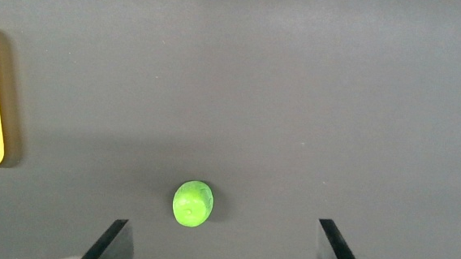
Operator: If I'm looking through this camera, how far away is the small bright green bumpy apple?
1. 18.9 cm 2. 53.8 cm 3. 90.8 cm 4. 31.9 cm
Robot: 2
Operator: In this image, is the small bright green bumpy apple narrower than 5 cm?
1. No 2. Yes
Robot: 1
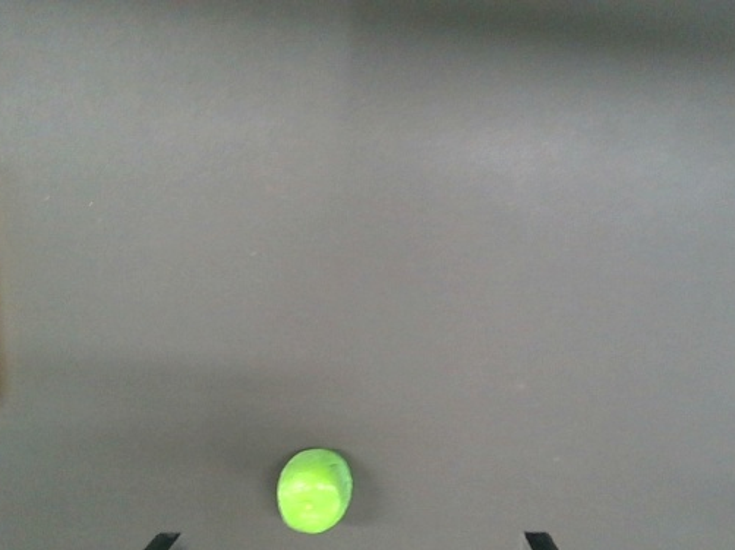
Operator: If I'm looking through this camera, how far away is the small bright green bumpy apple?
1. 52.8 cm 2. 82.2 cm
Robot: 1
